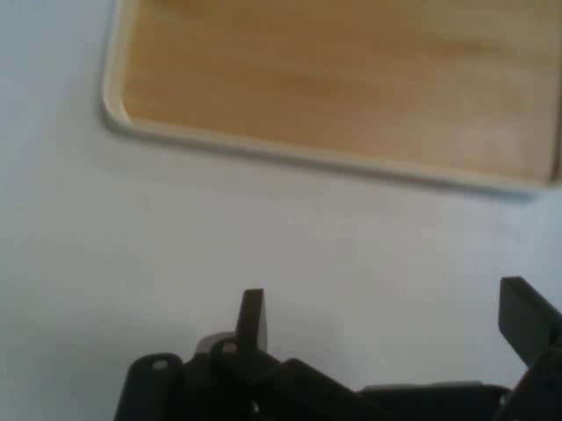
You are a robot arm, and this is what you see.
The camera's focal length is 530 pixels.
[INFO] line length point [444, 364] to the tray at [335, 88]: 7 inches
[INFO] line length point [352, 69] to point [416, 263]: 5 inches
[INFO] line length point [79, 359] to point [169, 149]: 5 inches
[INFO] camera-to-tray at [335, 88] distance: 13 inches
